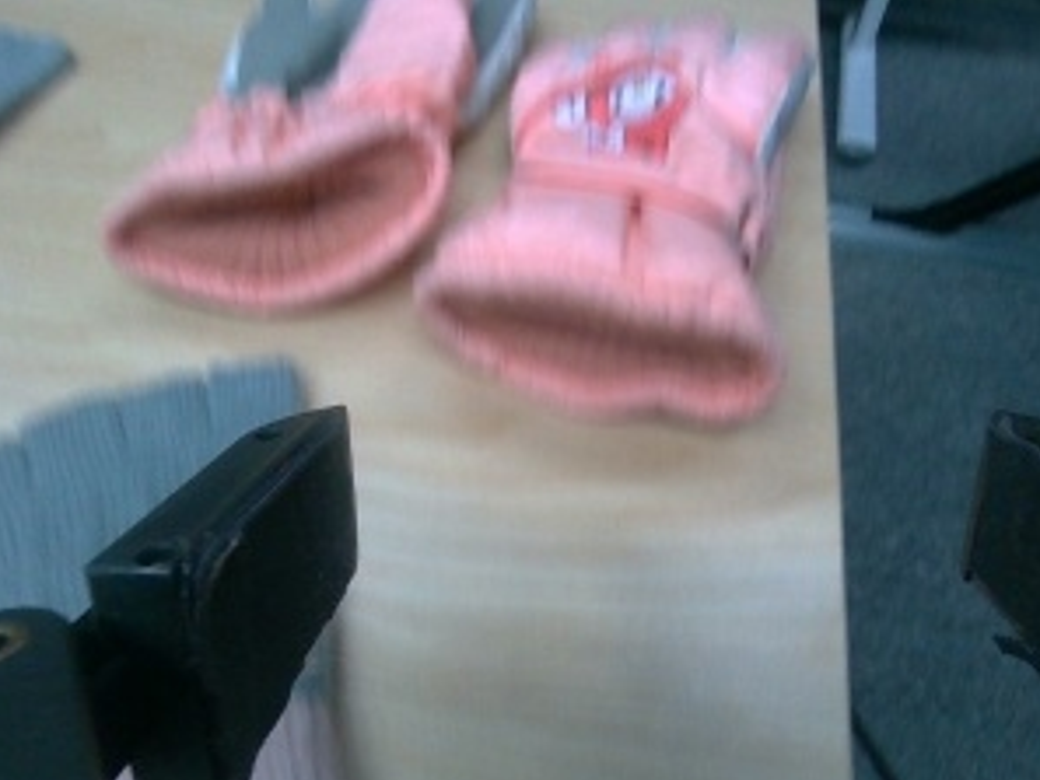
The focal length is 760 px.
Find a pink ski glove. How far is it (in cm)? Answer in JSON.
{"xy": [281, 208], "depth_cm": 22.6}
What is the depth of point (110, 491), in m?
0.19
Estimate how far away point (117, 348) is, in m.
0.23
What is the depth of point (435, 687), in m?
0.17
